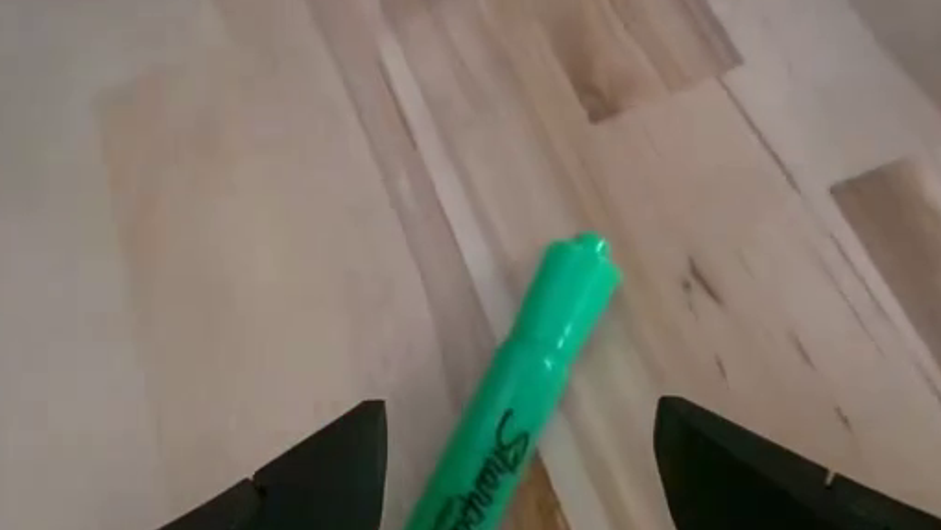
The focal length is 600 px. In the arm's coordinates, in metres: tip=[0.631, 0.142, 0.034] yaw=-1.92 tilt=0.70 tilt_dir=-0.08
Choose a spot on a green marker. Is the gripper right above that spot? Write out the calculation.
Green marker: at (510, 421)
Where the gripper would land: (527, 432)
Gap right in the picture ≈ -0.003 m
Gap up in the picture ≈ 0.002 m
Picture right, in the arm's axes = (cos(yaw), sin(yaw)) = (cos(-1.92), sin(-1.92)) = (-0.342, -0.940)
Picture up, in the arm's axes = (-sin(yaw), cos(yaw)) = (0.940, -0.342)
Move = gap right × picture right + gap up × picture up = -0.003 × (-0.342, -0.940) + 0.002 × (0.940, -0.342) = (0.003, 0.002) m
Goal = tip + move = (0.631, 0.142) + (0.003, 0.002) = (0.634, 0.144) m
Distance to move = √(0.003² + 0.002²) = 0.004 m
Lined up (within 0.02 m)? 0.004 < 0.02, so yes
